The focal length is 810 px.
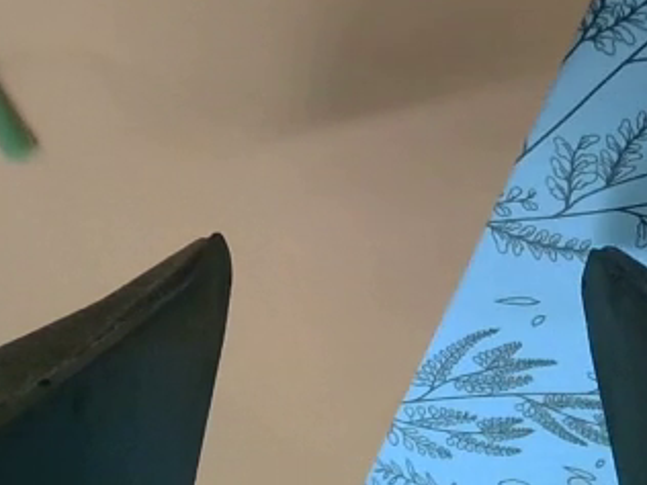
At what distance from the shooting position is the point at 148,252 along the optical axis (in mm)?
209

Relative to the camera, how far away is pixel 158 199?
0.20m

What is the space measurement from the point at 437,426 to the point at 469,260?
5.2 cm

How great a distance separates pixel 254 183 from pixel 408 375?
0.193ft

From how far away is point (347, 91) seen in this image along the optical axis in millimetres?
158

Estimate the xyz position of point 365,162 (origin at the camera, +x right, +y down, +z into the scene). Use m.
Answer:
(0.009, -0.017, 0.166)

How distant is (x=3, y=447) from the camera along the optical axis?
0.07 meters

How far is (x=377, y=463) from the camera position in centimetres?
21.8

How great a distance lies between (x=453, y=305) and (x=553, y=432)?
0.04m

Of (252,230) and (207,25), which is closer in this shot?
(207,25)

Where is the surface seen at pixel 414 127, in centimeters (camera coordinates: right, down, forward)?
(1.8, -2.3, 15.6)

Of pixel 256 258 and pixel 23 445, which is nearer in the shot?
pixel 23 445

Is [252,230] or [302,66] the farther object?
[252,230]

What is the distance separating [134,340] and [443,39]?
0.252 feet

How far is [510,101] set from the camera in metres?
0.14

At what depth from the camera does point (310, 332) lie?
0.658 ft

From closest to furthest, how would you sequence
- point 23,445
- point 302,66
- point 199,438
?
point 23,445, point 199,438, point 302,66

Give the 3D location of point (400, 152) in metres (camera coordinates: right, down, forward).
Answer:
(0.016, -0.018, 0.161)

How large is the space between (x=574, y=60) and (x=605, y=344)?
49mm

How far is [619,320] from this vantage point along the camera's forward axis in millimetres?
123

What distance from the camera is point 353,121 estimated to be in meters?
0.16

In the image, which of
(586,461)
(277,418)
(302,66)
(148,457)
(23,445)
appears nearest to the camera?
(23,445)
